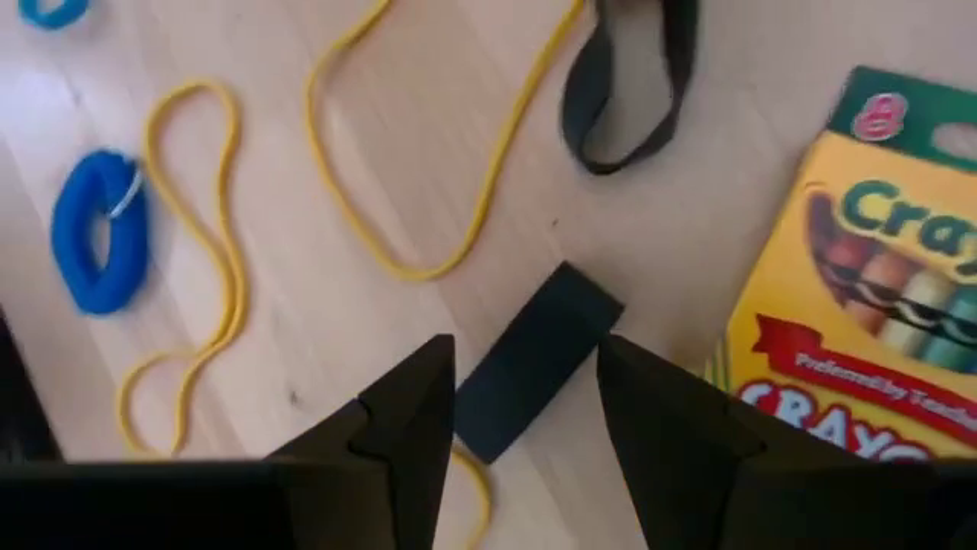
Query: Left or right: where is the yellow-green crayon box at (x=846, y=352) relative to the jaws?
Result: right
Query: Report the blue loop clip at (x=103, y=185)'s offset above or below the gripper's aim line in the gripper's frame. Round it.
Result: up 2 cm
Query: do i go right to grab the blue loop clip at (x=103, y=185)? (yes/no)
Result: no
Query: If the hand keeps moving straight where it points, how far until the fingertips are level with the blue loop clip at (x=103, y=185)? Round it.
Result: 8 cm
